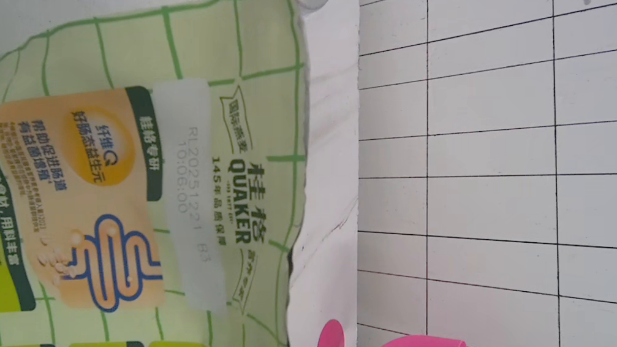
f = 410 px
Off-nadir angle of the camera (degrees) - 59°
